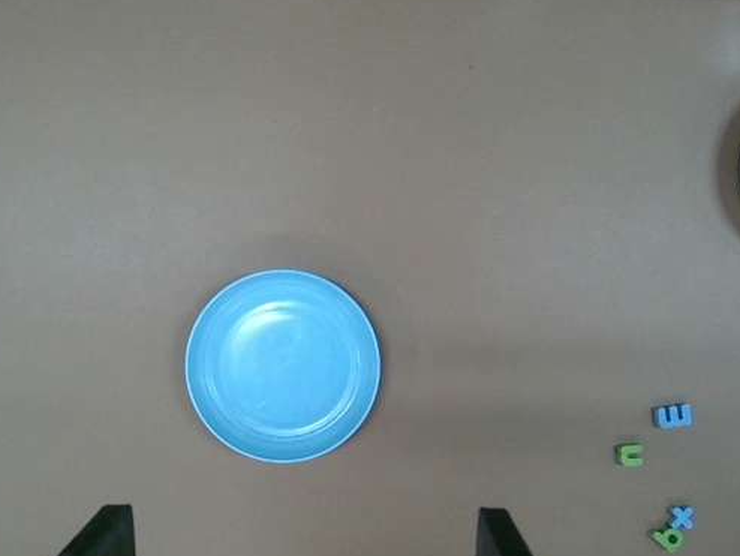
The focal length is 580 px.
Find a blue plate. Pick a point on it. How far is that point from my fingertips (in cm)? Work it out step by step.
Where the fingertips would meet: pixel (305, 540), depth: about 16.4 cm
Blue plate: pixel (285, 364), depth: about 61.5 cm
Forward = object depth - fingertip depth = 61.5 - 16.4 = 45.1 cm
Right of the fingertips: about -4.9 cm
Down from the fingertips: about -1.6 cm
Distance = sqrt(forward^2 + right^2 + down^2) = sqrt(45.1^2 + (-4.9)^2 + (-1.6)^2) = 45.4 cm
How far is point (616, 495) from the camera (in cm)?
64.2
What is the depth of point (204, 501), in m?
0.63
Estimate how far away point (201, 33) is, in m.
0.60
